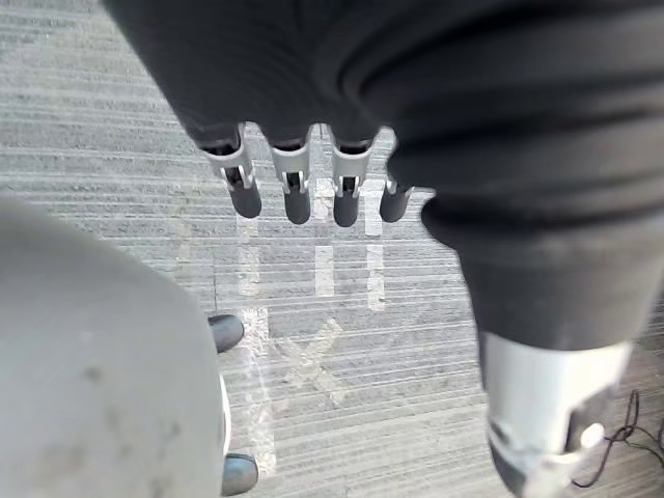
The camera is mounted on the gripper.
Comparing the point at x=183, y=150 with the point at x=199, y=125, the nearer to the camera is the point at x=199, y=125.
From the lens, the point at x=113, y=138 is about 609 millimeters away.
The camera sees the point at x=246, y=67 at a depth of 69 millimeters.
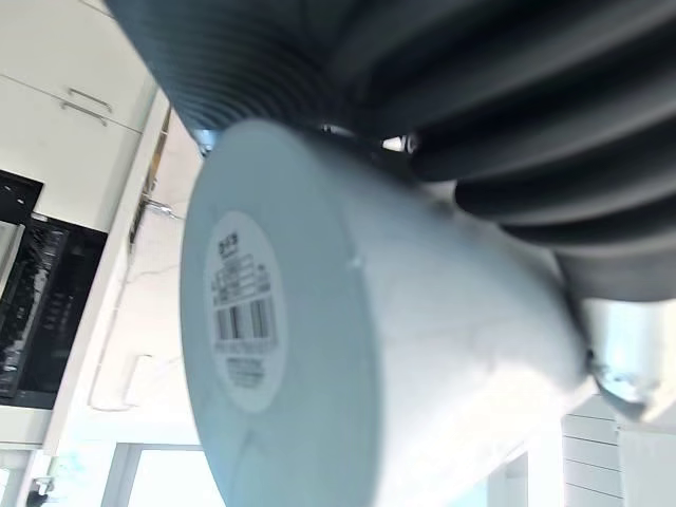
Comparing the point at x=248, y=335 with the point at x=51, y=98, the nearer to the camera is the point at x=248, y=335.
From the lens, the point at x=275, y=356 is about 66 millimeters away.
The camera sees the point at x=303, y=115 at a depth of 68 millimeters.
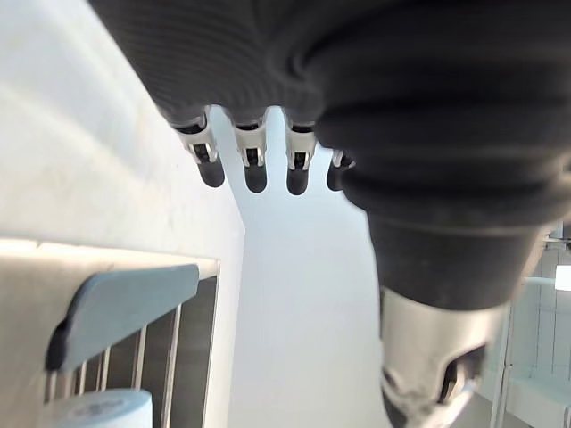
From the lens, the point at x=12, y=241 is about 76 millimeters away.
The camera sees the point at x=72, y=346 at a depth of 98 millimeters.
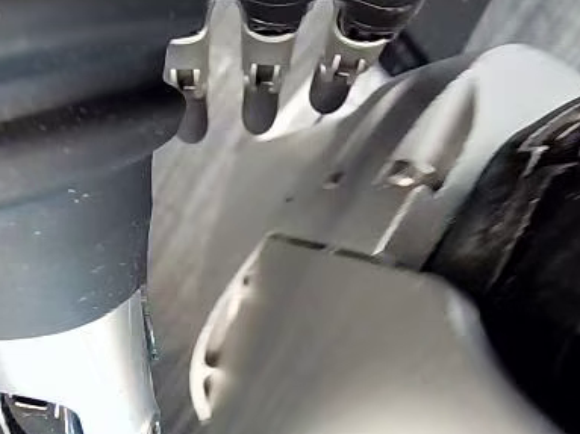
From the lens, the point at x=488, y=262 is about 149 millimeters away.
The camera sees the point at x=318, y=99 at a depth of 183 millimeters.
